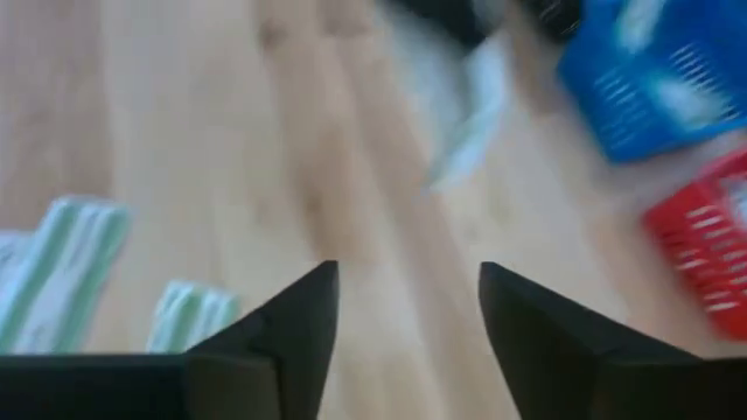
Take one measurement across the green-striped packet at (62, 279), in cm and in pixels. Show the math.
True size: about 3.7 cm
Edges: (19, 262), (98, 294)
Size in pixels = sqrt((98 - 19)^2 + (294 - 262)^2) = 85 px
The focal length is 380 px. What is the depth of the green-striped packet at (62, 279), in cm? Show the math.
Depth = focal length * true size / size in pixels = 380 * 3.7 / 85 = 16.5 cm
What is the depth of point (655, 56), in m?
0.343
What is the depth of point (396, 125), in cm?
24.7
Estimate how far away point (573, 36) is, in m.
0.273
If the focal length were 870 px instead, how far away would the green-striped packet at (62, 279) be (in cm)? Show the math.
Depth = focal length * true size / size in pixels = 870 * 3.7 / 85 = 37.9 cm
